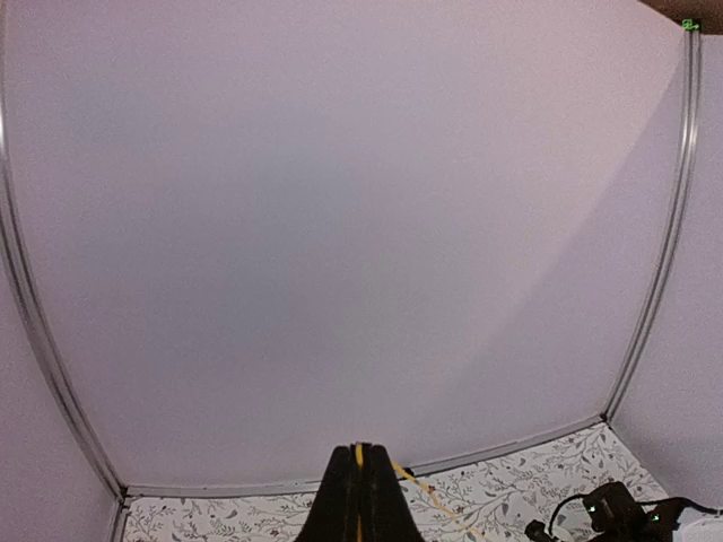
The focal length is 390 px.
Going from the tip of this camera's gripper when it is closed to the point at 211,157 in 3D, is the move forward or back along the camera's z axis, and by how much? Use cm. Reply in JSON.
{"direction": "forward", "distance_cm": 35.3}

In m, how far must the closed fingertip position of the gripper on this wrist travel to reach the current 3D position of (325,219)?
0.430

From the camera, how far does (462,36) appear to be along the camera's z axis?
44.3 centimetres

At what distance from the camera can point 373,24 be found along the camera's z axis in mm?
419

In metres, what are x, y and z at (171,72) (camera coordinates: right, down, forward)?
(-0.229, -0.237, 0.395)

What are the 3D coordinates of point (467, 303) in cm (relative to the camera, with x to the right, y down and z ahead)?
(17.5, 6.0, 60.0)

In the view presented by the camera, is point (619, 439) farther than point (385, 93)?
Yes

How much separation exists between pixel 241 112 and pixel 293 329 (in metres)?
0.312

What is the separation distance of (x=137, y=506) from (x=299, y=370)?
46.5 cm

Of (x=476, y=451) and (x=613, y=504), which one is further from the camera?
(x=476, y=451)

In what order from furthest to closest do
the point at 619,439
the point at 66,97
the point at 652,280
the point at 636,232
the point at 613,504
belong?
the point at 619,439 → the point at 652,280 → the point at 636,232 → the point at 613,504 → the point at 66,97

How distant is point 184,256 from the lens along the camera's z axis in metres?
0.486

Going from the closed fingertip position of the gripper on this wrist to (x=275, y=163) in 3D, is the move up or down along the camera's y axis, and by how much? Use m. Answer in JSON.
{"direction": "up", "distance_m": 0.181}

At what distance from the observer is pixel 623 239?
24.71 inches

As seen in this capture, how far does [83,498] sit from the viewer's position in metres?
0.494

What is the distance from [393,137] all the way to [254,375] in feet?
1.344

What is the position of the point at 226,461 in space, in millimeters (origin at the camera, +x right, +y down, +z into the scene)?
(-248, 370, 636)

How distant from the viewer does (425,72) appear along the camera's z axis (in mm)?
455

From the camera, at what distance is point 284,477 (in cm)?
67.8

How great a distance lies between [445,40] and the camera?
17.40 inches

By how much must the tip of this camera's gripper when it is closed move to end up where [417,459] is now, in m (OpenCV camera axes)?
(0.123, 0.350, 0.633)

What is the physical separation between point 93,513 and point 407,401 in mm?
656

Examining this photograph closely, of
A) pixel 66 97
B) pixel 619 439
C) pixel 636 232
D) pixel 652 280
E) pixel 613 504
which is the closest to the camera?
pixel 66 97

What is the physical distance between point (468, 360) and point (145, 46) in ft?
2.264

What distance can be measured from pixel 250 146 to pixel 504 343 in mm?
531

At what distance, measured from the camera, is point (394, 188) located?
507 mm

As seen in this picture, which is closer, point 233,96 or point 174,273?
point 233,96
